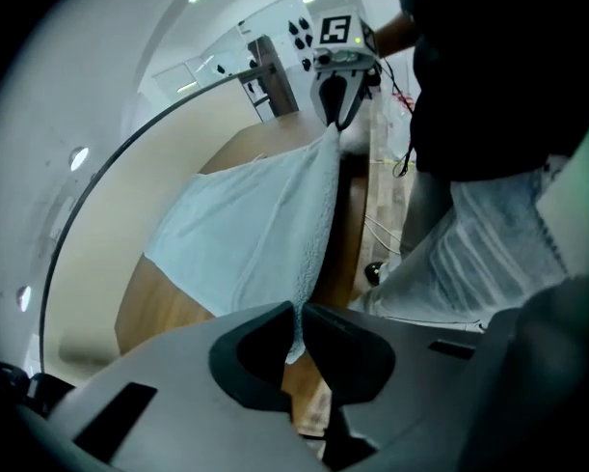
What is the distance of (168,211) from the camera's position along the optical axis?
37.5cm

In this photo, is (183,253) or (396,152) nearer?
(183,253)

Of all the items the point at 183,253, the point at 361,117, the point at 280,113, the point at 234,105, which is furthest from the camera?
the point at 280,113

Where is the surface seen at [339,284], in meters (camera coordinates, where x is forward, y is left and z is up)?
(0.133, -0.044, -0.047)

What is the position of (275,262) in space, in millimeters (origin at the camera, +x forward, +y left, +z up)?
(158, 21, -29)

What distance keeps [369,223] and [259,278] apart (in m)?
0.92

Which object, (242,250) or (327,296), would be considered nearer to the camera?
(327,296)

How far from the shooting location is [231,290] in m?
0.17

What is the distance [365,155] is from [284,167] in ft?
0.46

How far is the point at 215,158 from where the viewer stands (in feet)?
1.57

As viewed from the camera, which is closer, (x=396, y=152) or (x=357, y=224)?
(x=357, y=224)

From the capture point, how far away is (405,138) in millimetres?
875

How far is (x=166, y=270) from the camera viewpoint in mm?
243

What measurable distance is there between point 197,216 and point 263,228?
207 millimetres

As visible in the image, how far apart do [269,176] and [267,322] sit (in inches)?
9.73

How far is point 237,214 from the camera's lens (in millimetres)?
238

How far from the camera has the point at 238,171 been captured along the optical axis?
0.32m

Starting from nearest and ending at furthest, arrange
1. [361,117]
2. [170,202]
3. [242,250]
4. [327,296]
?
1. [327,296]
2. [242,250]
3. [361,117]
4. [170,202]

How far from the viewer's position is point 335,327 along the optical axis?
0.07 m

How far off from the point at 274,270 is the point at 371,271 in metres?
0.70

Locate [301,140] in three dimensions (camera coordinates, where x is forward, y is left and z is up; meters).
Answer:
(0.314, -0.016, 0.232)

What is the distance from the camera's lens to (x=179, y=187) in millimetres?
433

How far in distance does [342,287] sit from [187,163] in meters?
0.63
